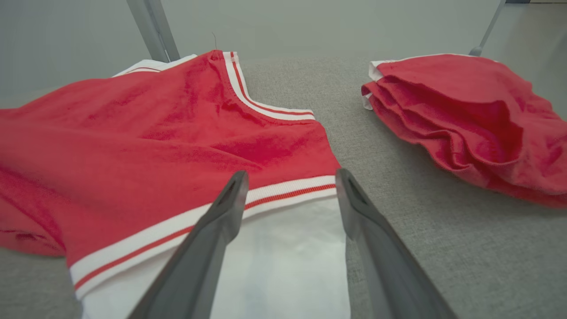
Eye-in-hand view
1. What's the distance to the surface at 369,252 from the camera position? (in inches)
2.7 inches
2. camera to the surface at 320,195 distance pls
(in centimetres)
12.7 centimetres
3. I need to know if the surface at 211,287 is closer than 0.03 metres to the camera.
nope
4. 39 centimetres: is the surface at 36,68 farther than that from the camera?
yep
